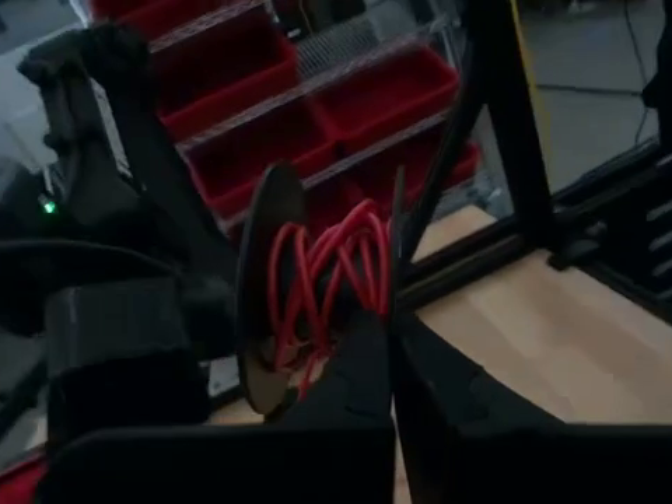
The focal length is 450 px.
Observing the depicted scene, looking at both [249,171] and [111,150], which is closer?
[111,150]

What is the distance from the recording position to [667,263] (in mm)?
583

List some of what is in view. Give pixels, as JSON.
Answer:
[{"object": "dark round disc", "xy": [259, 303]}]

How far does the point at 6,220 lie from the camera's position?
19.3 centimetres

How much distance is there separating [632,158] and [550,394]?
393 millimetres

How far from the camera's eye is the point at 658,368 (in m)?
0.354

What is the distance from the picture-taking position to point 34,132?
3675 mm

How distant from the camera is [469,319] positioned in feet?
1.633

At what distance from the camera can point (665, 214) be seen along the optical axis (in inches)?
21.91

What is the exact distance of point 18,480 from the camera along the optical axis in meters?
0.527

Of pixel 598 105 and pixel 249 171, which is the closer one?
pixel 249 171

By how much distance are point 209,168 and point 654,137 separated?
1543mm

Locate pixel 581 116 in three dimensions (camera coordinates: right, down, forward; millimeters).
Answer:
(1535, -844, 2756)

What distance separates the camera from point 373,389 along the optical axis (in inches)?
2.67

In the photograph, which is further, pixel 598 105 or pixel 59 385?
pixel 598 105

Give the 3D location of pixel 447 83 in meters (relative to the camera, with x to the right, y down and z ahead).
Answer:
(0.443, -0.670, 1.783)

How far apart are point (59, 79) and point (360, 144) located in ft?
4.910

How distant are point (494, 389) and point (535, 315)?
0.438 meters
